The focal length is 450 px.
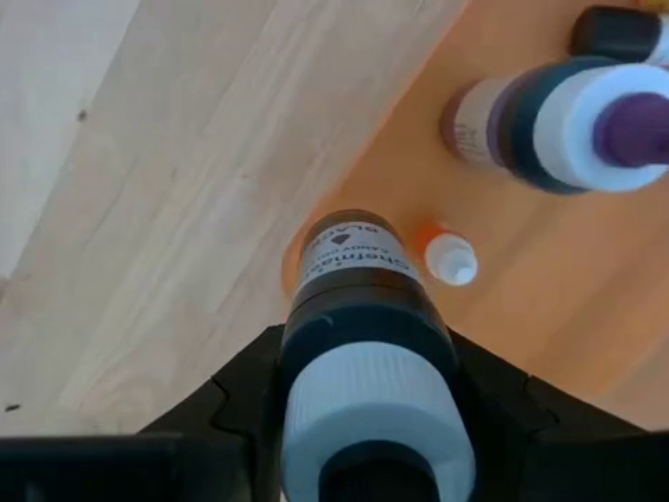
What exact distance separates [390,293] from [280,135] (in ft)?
0.419

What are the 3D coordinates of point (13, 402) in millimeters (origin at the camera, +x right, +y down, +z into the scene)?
(-180, 85, 239)

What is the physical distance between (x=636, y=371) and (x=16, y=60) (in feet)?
1.064

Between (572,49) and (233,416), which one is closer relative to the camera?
(233,416)

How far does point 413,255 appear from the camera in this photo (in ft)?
0.698

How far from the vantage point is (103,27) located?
0.181 meters

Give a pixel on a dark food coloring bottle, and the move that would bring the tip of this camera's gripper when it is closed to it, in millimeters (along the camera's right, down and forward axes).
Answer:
[356, 292], offset (1, -12, -22)

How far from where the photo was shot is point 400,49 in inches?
7.28

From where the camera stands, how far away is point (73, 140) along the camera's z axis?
0.641 feet

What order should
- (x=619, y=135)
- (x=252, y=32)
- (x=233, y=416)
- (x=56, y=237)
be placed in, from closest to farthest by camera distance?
1. (x=233, y=416)
2. (x=619, y=135)
3. (x=252, y=32)
4. (x=56, y=237)

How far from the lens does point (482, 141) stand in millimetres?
152

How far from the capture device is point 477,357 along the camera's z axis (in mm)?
84

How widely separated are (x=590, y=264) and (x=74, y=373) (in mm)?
266

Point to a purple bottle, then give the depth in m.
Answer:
(595, 124), 0.110 m

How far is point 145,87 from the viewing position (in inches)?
7.44

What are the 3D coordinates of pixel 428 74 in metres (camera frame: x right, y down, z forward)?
(0.038, -0.072, 0.188)

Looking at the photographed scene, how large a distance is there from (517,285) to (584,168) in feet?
0.370

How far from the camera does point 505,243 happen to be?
0.695ft
